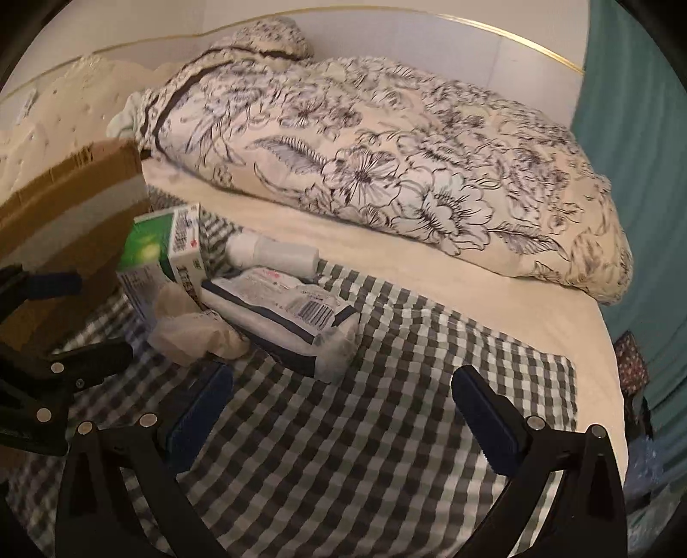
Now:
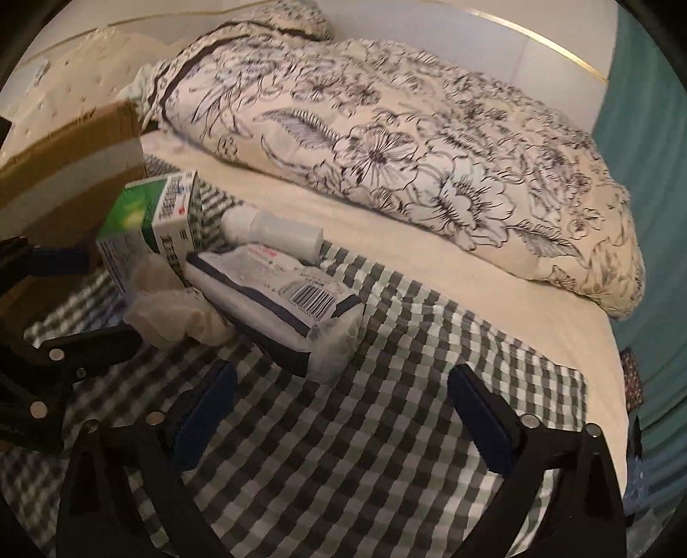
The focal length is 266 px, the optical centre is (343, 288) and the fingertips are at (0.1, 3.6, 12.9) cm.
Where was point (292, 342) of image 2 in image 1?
[300, 348]
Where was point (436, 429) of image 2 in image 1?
[430, 417]
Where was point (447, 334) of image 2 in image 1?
[435, 334]
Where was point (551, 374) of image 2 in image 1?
[537, 362]
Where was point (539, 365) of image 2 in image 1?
[525, 355]
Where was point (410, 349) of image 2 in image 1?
[402, 349]
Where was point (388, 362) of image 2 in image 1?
[384, 362]
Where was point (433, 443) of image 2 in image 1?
[429, 429]
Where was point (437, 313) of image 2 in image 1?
[425, 315]
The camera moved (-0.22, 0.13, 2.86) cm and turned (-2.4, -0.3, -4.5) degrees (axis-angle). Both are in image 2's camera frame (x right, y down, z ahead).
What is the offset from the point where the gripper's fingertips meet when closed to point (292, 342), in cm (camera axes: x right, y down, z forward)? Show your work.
Match in image 1: (300, 348)
Lens distortion: small
With the camera's turn undone = (300, 348) rotated by (2.4, 0.3, 4.5) degrees = (298, 333)
Parallax in y = 333 - 342 = -9 px, too small to triangulate
Estimated depth ≈ 12.8 cm
Right of the camera = (x - centre x) · depth / focal length = (292 - 343) · 12.8 / 266 = -2.5 cm
Down from the camera = (y - centre y) · depth / focal length = (342 - 288) · 12.8 / 266 = 2.6 cm
From the fingertips = (right, down, depth) - fingertips = (-2.5, 2.6, 12.8) - (0.1, 3.6, 12.9) = (-2.6, -1.0, -0.1) cm
Would closing now pinch that exact spot? maybe
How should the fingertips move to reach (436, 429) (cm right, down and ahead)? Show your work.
Match in image 1: (430, 417)
Lens distortion: too large to triangulate
Estimated depth ≈ 14.7 cm
Right of the camera ≈ 6.0 cm
Down from the camera ≈ 9.2 cm
From the fingertips = (right, down, depth) - fingertips = (6.0, 9.2, 14.7) - (0.1, 3.6, 12.9) = (5.9, 5.6, 1.8) cm
Would closing now pinch that exact spot? no
